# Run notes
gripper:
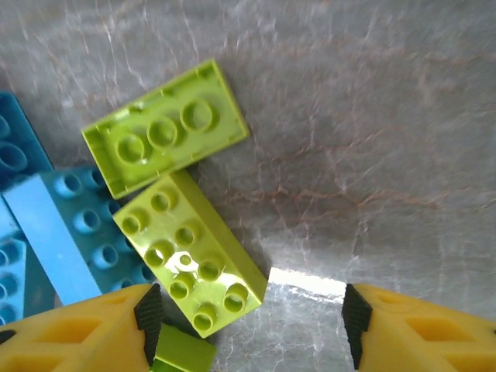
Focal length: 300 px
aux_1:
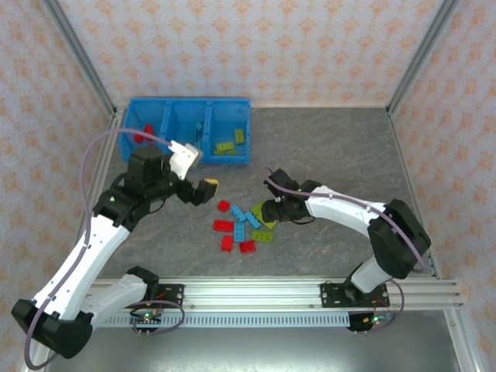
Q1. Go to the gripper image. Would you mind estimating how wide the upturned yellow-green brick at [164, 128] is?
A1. 3.2 cm.

